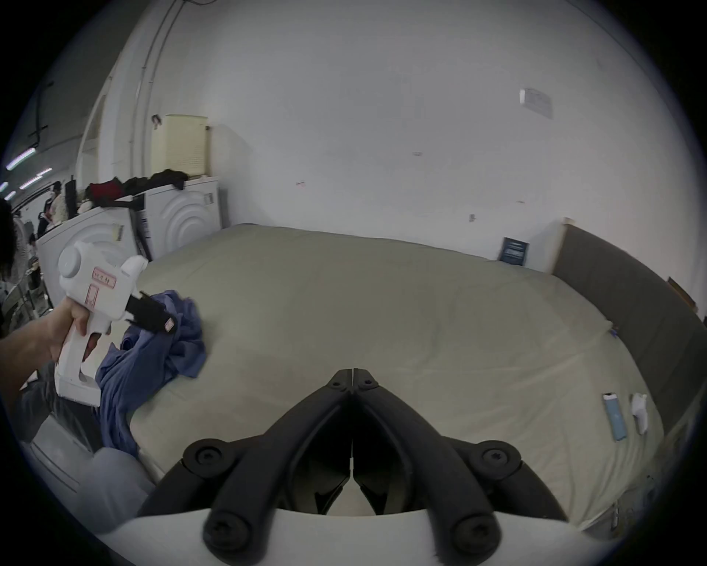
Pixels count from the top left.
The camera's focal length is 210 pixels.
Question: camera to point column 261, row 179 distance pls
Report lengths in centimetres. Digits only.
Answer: 108.9

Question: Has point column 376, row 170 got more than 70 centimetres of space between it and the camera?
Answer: yes

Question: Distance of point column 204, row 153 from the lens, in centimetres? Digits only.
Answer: 102.7

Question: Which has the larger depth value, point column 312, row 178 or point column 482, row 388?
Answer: point column 312, row 178

